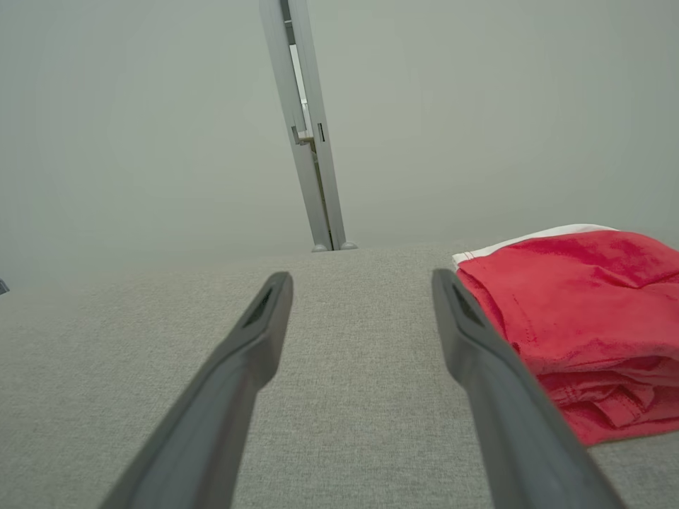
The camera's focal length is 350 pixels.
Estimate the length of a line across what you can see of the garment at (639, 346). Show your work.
Real size ≈ 14.4 cm
Edges: (617, 231), (657, 433)
Size in the image = √((657 − 617)² + (433 − 231)²) = 206 px
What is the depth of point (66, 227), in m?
0.871
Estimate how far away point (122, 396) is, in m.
0.290
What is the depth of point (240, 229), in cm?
81.4
